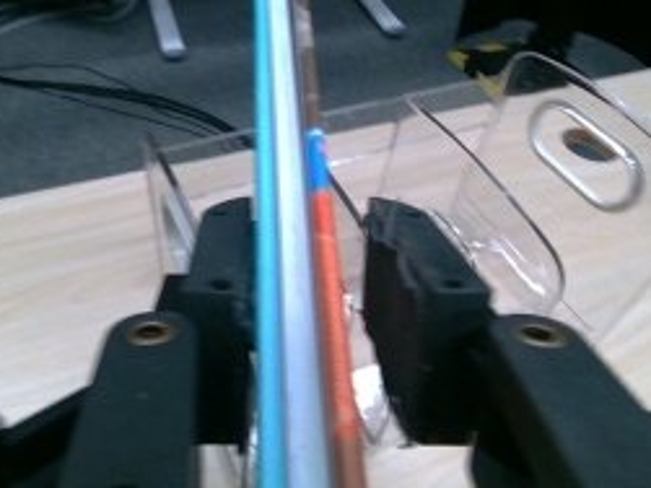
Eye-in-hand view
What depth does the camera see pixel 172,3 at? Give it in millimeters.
Estimated at 1938 mm.

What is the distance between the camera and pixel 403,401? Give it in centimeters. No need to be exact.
It's about 9 cm away.

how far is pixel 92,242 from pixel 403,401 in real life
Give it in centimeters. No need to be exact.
Looks like 36 cm.

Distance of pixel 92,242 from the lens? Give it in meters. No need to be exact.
About 0.40 m.

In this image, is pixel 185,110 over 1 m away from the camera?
yes

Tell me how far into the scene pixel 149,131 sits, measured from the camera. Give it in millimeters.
1466 mm or so.

